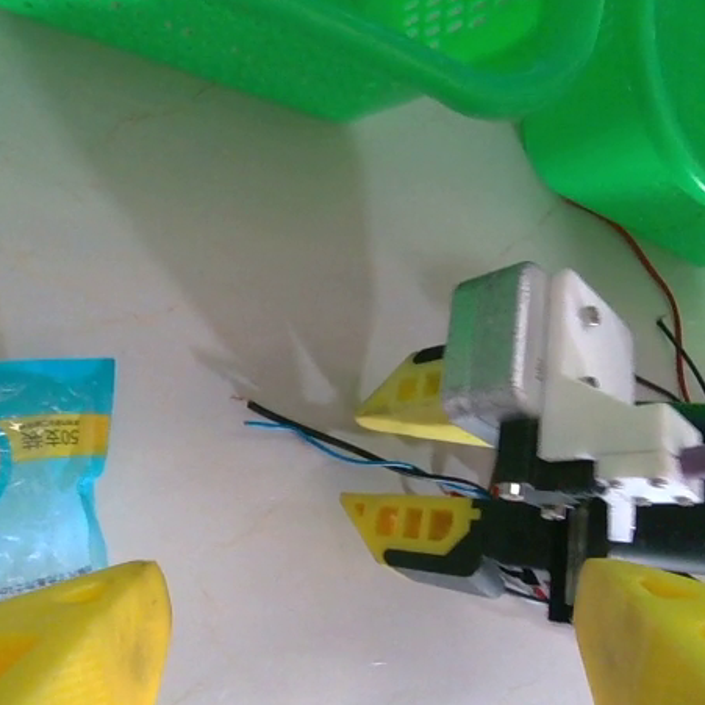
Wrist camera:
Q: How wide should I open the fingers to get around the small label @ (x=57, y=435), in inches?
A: 0.5 in.
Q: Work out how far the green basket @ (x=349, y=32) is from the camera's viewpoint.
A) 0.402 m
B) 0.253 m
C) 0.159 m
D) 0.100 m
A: C
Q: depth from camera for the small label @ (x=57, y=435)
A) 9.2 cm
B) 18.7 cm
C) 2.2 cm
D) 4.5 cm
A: B
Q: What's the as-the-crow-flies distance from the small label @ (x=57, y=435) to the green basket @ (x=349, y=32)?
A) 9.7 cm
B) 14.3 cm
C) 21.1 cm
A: B
